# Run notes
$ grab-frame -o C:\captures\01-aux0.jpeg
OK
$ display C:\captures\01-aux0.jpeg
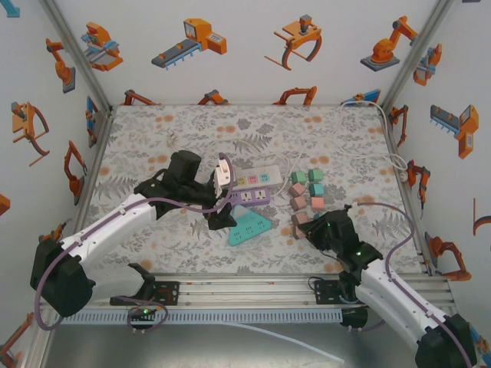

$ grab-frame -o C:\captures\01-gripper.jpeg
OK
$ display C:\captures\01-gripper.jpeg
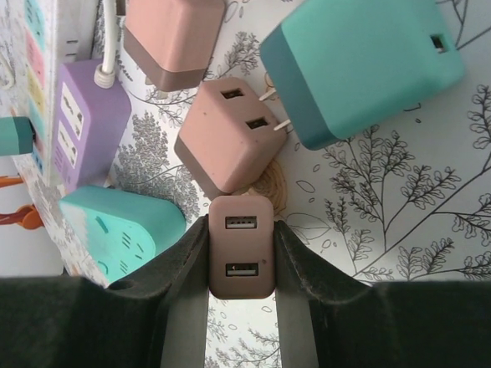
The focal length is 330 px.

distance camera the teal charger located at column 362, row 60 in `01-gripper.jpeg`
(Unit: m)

0.085 m

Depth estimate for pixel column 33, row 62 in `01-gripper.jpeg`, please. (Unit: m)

0.274 m

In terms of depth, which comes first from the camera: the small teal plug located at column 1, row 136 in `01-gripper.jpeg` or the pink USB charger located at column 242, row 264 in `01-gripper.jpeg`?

the pink USB charger

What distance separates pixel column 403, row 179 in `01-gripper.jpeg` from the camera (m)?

0.116 m

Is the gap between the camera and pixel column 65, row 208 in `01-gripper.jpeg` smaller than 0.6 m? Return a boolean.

true

